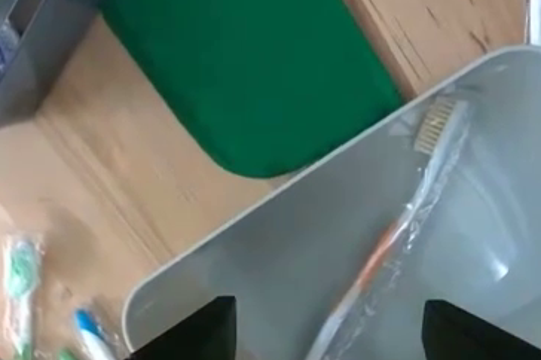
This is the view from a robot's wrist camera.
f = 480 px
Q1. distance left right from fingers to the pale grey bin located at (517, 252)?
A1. About 10.6 cm right, I think.

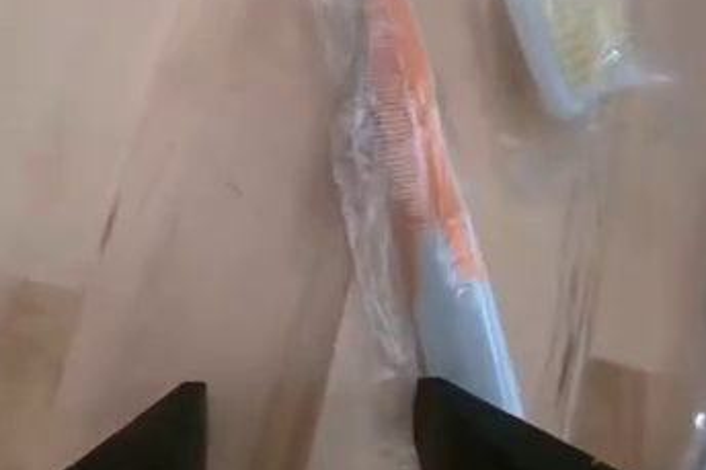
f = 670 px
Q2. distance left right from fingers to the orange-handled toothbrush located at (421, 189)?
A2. About 1.8 cm right, I think.

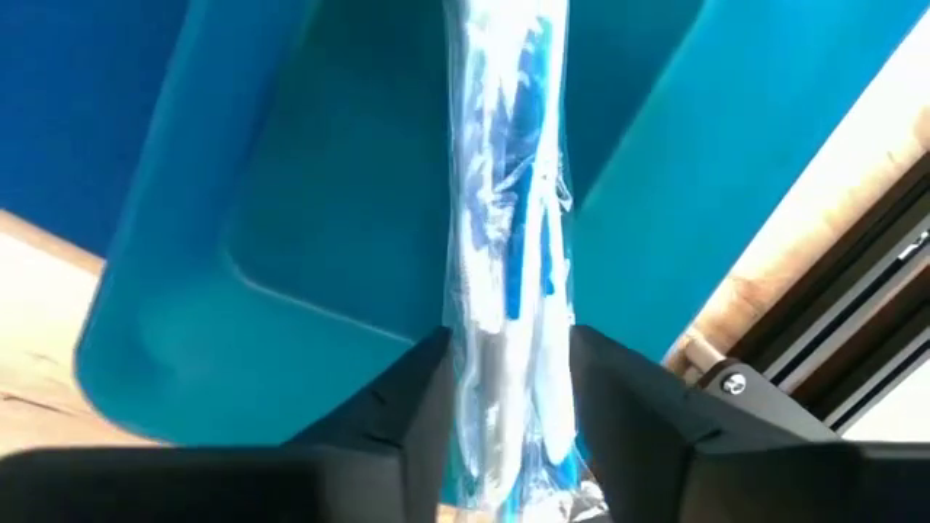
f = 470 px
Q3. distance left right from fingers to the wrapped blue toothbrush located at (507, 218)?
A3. About 0.4 cm left, I think.

